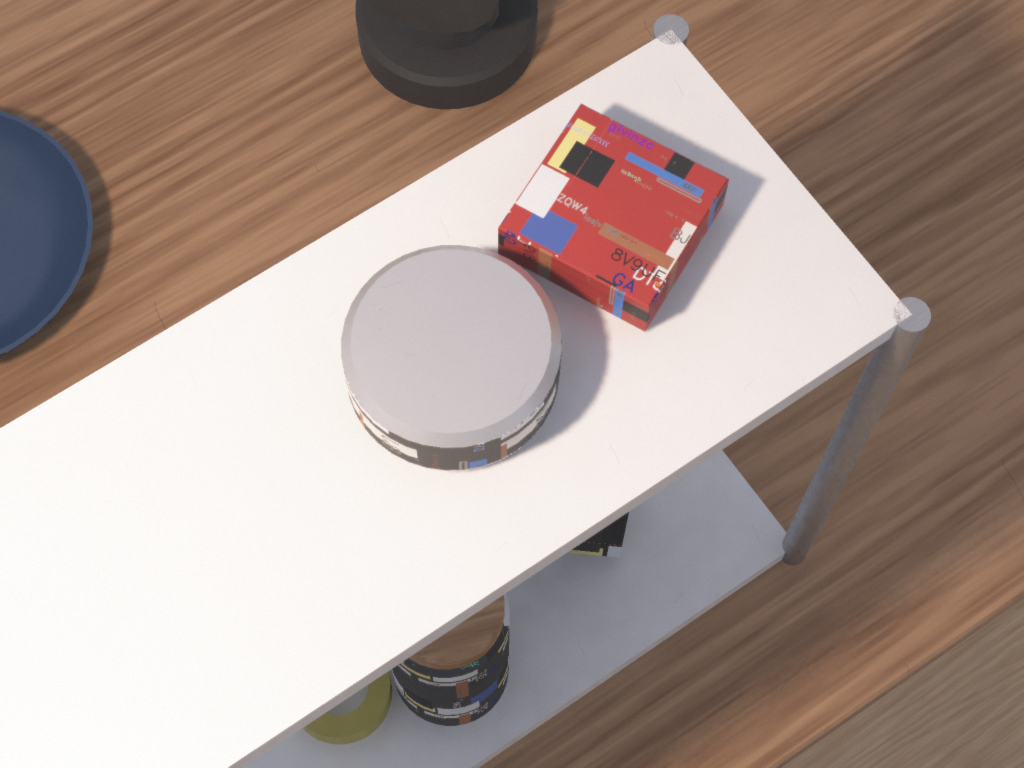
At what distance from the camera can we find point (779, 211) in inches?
29.85

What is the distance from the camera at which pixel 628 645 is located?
100.8 cm

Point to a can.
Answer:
[451,357]

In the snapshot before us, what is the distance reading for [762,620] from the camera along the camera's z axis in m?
1.028

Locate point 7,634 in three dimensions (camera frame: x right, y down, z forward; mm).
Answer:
(-191, 95, 688)

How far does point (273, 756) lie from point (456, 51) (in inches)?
17.44

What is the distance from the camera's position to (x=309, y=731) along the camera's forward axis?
976 millimetres

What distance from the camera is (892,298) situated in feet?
2.439

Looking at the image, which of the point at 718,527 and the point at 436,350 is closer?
the point at 436,350

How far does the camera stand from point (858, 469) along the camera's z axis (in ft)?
3.487

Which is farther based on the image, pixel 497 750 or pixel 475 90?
pixel 475 90

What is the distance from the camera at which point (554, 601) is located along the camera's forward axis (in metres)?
1.017

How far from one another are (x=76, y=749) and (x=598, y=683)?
0.397 metres

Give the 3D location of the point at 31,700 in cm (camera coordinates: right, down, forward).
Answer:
(-17.9, 11.8, 67.8)

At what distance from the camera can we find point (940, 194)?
1133 millimetres

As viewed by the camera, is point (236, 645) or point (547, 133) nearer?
point (236, 645)

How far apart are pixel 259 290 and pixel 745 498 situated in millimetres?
394

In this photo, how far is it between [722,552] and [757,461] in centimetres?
6.6
